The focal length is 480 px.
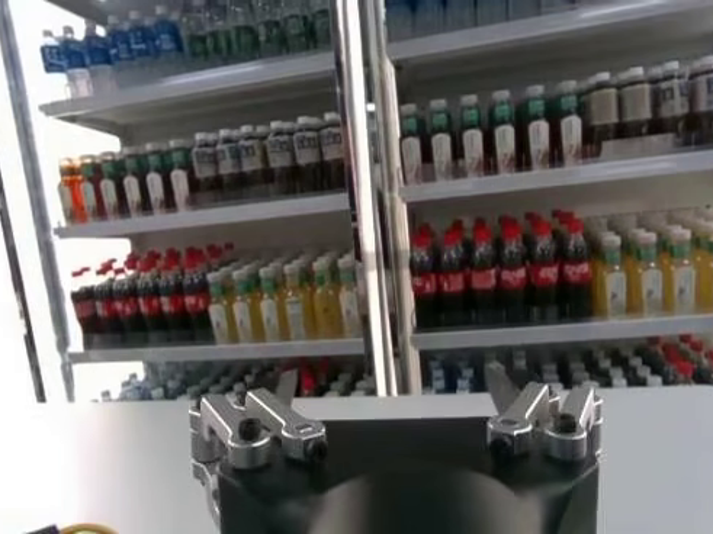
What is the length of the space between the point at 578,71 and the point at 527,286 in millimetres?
663

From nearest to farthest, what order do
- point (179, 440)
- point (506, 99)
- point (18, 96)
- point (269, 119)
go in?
1. point (179, 440)
2. point (506, 99)
3. point (269, 119)
4. point (18, 96)

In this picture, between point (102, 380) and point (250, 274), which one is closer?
point (250, 274)

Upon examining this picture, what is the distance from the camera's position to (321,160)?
1223mm

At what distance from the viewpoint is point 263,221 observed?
1.540 m

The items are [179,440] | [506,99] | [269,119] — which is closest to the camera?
[179,440]

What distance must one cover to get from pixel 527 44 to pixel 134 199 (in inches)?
43.04

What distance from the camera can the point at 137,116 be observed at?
1537 mm

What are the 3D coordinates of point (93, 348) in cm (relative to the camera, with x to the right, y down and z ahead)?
(-73.9, 23.2, 138.7)

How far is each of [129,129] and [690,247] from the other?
1.690 m

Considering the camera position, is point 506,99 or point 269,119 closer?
point 506,99

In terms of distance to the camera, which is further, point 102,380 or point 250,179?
point 102,380

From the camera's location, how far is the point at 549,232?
1.086 m

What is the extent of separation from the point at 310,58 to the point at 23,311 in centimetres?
99.8

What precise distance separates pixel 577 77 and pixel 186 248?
4.164ft

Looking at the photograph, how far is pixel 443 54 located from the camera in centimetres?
115.0

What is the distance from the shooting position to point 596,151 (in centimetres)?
107.4

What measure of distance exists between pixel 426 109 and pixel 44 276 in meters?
1.881

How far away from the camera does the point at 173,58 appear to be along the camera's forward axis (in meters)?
1.310

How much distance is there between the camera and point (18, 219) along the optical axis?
86.15 inches

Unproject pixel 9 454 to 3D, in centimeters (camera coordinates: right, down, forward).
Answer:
(-43.6, 23.7, 62.1)

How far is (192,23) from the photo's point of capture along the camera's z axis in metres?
1.273

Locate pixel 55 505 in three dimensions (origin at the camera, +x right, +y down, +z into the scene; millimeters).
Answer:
(-298, 238, 488)
